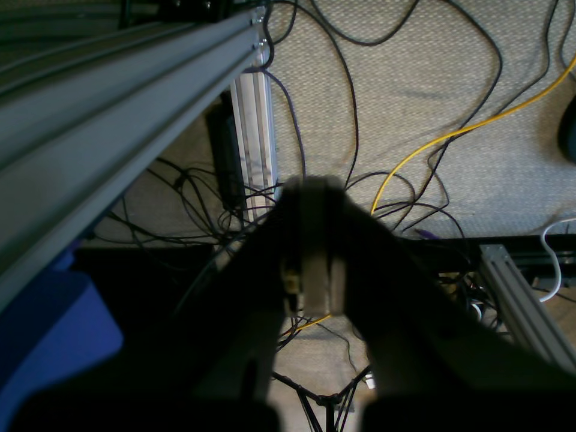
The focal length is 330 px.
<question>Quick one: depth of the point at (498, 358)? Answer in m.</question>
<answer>About 0.049 metres.</answer>
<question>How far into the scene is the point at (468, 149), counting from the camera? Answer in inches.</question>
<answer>Its depth is about 25.3 inches.</answer>
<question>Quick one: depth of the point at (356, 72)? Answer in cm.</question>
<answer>Depth: 58.1 centimetres.</answer>
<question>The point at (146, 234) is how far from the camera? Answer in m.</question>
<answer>About 0.849 metres.</answer>
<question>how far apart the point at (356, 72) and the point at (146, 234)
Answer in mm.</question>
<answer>I get 620 millimetres.</answer>
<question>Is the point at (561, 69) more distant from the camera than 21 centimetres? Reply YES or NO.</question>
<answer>YES</answer>
